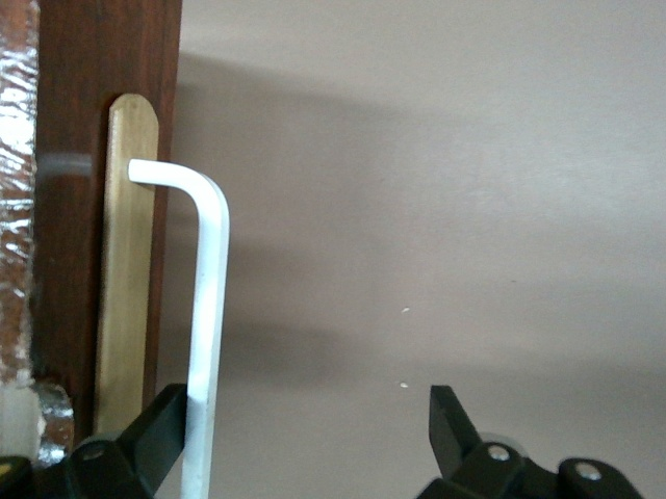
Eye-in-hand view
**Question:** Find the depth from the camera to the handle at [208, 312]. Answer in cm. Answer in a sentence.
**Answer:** The range from the camera to the handle at [208, 312] is 13.5 cm.

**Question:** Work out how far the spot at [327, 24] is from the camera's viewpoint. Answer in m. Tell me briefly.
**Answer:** The spot at [327, 24] sits 0.267 m from the camera.

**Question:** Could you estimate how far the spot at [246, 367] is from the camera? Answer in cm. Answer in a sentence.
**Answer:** From where the picture was taken, the spot at [246, 367] is about 29.0 cm away.

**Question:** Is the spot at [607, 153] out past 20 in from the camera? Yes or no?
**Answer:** No.

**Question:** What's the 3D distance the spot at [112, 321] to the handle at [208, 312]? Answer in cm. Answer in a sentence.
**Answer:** The 3D distance between the spot at [112, 321] and the handle at [208, 312] comes to 3.3 cm.

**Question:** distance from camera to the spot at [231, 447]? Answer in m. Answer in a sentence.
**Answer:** The range from the camera to the spot at [231, 447] is 0.296 m.

